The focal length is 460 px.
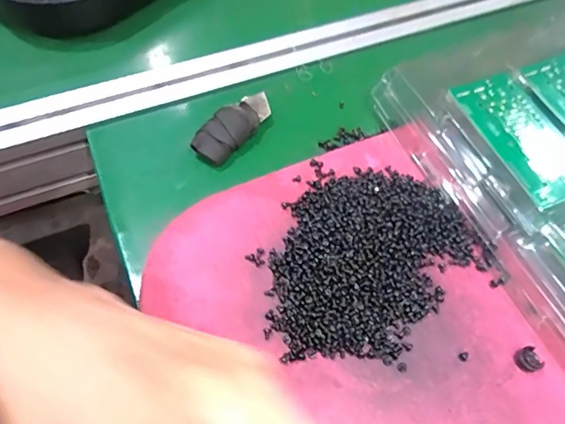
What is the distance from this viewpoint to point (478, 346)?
0.955 feet

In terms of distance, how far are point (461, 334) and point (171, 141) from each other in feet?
0.812

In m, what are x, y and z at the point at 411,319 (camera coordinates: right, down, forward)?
(0.082, 0.069, 0.295)

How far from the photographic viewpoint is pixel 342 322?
0.948 feet

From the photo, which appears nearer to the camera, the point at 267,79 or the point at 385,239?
the point at 385,239

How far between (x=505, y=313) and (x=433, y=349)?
0.192ft

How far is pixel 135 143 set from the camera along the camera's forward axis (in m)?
0.352

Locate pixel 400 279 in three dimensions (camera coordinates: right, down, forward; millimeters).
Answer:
(77, 44, 304)

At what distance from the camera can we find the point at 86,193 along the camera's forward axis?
43.8cm

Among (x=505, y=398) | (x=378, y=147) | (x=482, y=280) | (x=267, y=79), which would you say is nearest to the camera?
(x=505, y=398)

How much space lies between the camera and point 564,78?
1.169ft

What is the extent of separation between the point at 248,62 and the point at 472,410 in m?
0.325

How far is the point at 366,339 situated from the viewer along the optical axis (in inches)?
11.29

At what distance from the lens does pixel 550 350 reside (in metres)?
0.292

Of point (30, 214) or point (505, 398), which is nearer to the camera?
point (505, 398)

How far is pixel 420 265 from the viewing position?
12.29 inches

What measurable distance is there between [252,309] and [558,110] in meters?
0.263

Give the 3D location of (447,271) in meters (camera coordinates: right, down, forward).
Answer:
(0.112, 0.040, 0.315)

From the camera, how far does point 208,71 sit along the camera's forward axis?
1.333 feet

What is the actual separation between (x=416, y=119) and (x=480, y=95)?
0.158ft

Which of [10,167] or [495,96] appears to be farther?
[10,167]

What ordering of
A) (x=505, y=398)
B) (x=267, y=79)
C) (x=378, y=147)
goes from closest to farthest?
(x=505, y=398)
(x=378, y=147)
(x=267, y=79)

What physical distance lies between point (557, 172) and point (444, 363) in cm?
14.9
